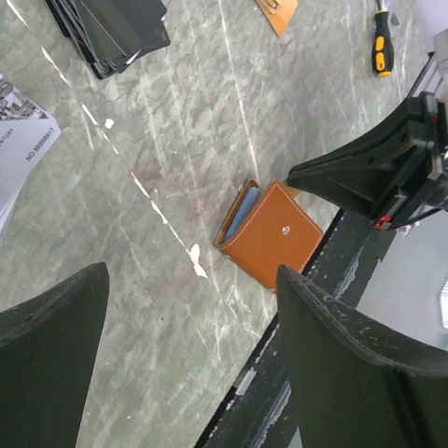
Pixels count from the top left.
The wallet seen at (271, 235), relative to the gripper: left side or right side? right
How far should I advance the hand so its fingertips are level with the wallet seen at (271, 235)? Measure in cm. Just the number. 14.5
